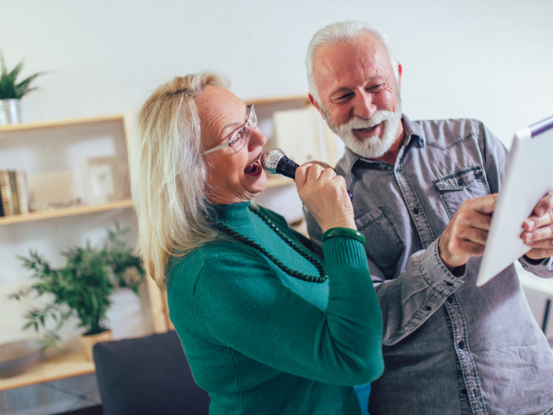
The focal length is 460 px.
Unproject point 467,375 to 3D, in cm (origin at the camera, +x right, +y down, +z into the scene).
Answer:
(45, 39, 107)

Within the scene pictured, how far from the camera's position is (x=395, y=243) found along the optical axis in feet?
3.84

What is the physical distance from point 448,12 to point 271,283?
2744 millimetres

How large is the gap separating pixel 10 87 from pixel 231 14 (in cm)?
131

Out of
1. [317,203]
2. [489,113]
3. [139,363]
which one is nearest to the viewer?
[317,203]

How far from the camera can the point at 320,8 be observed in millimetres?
2875

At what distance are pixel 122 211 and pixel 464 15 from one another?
250 cm

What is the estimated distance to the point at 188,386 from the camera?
1866mm

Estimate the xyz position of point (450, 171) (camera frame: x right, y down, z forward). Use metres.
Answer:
(0.46, -0.10, 1.21)

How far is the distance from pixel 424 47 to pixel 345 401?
253 centimetres

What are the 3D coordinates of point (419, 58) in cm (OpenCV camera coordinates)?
(92, -96, 294)

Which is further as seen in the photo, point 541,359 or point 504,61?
point 504,61

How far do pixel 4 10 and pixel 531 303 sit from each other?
143 inches

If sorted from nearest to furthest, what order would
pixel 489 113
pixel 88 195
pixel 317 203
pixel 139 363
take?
1. pixel 317 203
2. pixel 139 363
3. pixel 88 195
4. pixel 489 113

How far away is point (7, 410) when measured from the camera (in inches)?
107

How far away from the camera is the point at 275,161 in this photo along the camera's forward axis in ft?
3.52

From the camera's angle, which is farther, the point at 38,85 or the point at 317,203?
the point at 38,85

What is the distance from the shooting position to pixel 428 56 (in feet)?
9.67

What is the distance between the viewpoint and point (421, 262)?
100 cm

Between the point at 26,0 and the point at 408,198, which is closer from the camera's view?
the point at 408,198

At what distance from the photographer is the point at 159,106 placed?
0.99 m

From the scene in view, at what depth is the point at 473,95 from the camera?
9.76 feet

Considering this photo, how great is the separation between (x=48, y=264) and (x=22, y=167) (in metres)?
0.61
